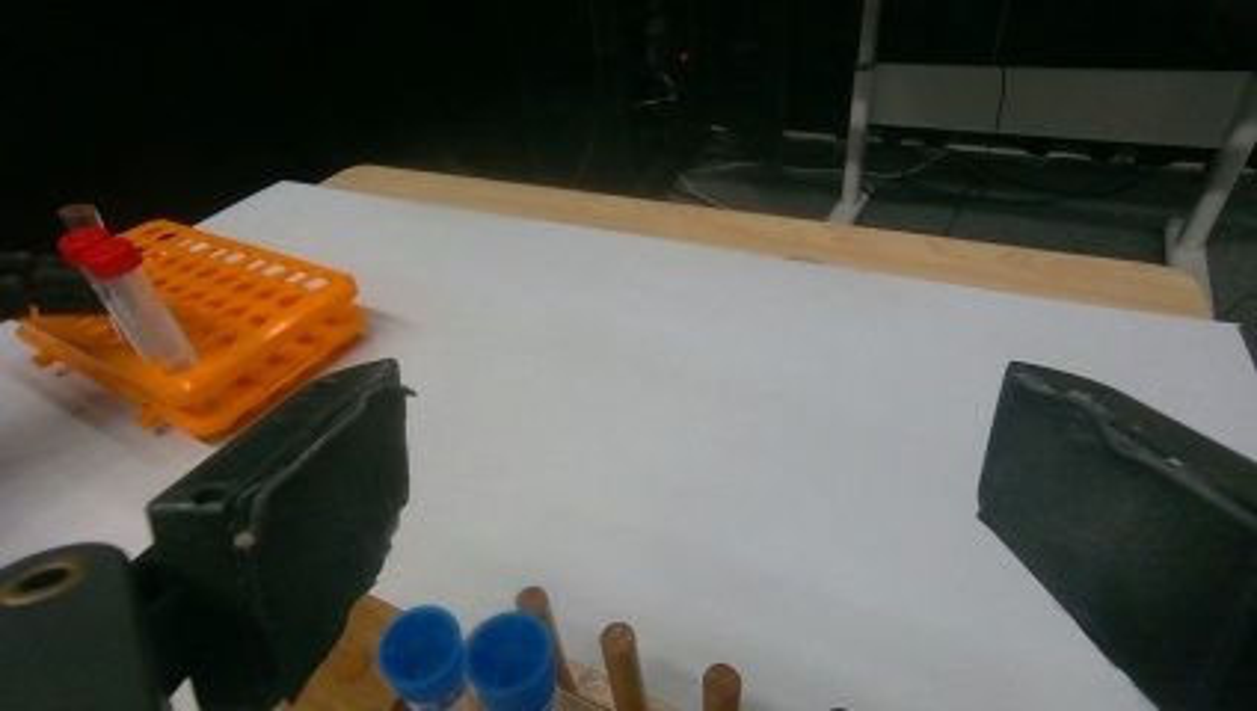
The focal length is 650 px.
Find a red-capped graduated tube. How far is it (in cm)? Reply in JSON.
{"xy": [111, 259], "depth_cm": 29.3}
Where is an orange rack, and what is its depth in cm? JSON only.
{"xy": [268, 315], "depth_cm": 37.8}
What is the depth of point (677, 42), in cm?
205.1
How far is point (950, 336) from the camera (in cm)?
37.2
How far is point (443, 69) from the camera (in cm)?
160.4
